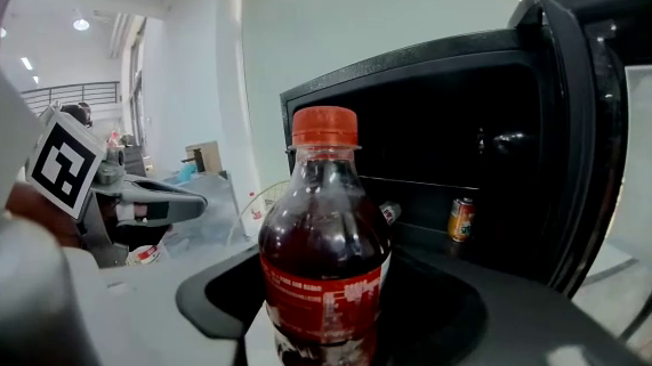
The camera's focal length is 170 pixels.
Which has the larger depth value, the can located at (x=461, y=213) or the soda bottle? The can.
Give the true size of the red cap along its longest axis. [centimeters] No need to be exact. 3cm.
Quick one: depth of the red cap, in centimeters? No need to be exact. 7cm.
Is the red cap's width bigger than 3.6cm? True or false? False.
